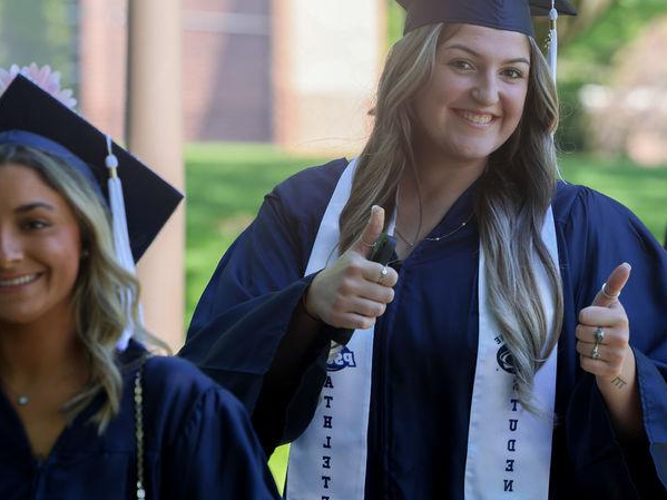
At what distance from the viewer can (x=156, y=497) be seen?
5.18 metres

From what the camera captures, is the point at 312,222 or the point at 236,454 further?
the point at 312,222

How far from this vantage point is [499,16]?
23.5ft

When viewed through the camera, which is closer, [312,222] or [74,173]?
[74,173]

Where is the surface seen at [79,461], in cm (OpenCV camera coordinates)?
(-44, 37, 518)

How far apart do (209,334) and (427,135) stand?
74 cm

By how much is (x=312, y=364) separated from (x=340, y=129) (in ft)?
160

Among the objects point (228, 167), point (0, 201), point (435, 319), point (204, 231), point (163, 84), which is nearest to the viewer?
point (0, 201)

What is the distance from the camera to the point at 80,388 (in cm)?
536

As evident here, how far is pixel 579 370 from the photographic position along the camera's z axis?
6.81 meters

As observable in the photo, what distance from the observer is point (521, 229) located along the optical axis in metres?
6.92

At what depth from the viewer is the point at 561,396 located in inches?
270

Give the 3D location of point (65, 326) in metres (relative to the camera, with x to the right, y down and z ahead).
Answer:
(-0.49, 0.14, 5.44)

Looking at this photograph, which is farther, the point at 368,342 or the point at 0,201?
the point at 368,342

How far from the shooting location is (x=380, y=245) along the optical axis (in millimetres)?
6351

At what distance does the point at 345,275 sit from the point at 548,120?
39.7 inches

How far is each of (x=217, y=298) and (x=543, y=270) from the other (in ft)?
2.74

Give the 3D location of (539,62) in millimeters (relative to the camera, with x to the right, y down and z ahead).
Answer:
(485, -440, 7032)

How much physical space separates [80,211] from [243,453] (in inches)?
20.7

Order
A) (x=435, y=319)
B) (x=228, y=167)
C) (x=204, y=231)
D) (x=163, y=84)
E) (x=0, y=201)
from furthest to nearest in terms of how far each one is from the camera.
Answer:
(x=228, y=167) → (x=204, y=231) → (x=163, y=84) → (x=435, y=319) → (x=0, y=201)

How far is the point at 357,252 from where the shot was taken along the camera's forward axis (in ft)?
20.9

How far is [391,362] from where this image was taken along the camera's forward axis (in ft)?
22.3

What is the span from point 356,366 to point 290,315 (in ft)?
1.18
